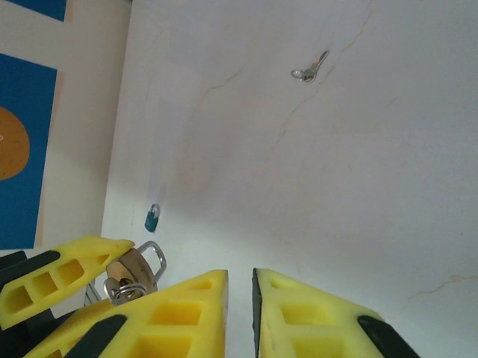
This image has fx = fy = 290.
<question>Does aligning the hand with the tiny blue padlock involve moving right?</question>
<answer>No.</answer>
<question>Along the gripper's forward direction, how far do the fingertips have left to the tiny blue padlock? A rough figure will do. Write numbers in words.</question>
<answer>Three hundred eleven millimetres.</answer>
